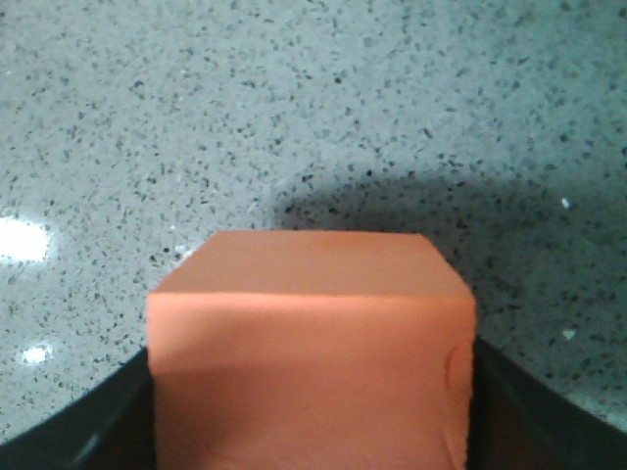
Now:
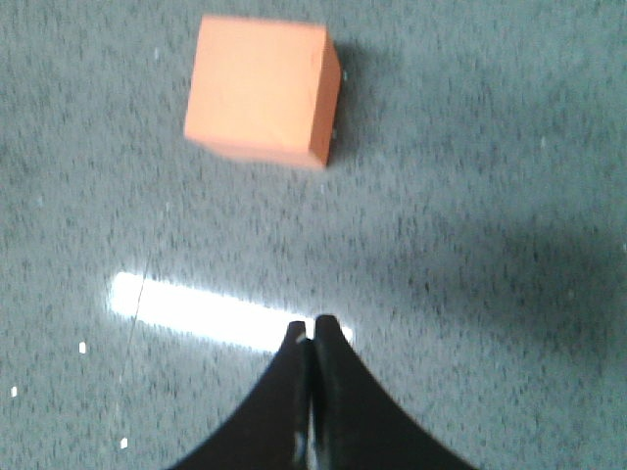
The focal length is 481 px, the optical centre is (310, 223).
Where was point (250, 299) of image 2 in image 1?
out of view
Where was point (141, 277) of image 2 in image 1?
out of view
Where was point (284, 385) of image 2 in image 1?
on the gripper
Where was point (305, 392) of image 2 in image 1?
on the gripper
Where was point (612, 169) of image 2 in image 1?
out of view
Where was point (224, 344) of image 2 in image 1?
out of view
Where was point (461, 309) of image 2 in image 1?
out of view
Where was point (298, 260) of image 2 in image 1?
out of view
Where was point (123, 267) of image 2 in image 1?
out of view
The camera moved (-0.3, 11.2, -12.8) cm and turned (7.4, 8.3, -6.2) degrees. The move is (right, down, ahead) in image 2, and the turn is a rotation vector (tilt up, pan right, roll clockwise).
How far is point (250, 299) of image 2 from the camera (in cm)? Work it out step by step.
Same point in image 1: out of view, so can't triangulate
Estimated depth ≈ 28.4 cm
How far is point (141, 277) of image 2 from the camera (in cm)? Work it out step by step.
Same point in image 1: out of view, so can't triangulate
Estimated depth ≈ 29.4 cm
